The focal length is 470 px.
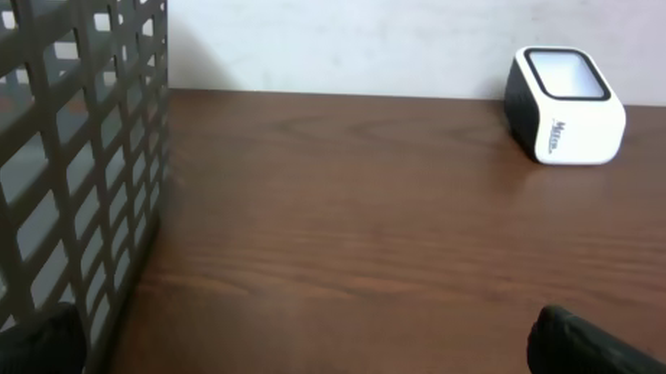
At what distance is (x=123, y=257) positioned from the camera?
269mm

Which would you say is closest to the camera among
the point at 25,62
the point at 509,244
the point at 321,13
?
the point at 25,62

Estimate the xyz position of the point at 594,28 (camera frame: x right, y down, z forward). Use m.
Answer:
(0.315, -0.193, 0.575)

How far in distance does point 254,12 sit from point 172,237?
310mm

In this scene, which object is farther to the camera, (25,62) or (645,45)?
(645,45)

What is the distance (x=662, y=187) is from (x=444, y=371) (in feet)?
1.080

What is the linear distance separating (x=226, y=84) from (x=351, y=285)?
0.365m

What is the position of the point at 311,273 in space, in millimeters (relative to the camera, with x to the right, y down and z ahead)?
(-16, 63, 346)

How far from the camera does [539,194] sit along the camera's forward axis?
445 mm

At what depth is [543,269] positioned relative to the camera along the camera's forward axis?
36.3 centimetres

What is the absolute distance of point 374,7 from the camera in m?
0.552

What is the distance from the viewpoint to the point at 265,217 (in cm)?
39.7

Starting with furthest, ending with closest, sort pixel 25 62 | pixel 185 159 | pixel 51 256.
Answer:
pixel 185 159
pixel 51 256
pixel 25 62

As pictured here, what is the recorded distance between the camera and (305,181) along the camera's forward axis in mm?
444

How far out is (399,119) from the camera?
0.562 meters

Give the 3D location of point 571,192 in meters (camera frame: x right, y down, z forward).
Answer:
(0.222, 0.005, 0.451)

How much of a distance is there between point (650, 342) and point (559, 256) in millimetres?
82

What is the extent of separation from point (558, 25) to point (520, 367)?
1.452 ft

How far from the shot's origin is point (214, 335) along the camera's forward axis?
0.297m

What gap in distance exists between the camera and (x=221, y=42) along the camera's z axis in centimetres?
56.9

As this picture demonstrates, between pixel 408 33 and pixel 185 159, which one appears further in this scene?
pixel 408 33

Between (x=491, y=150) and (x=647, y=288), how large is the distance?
200 millimetres

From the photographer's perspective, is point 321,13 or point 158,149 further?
point 321,13
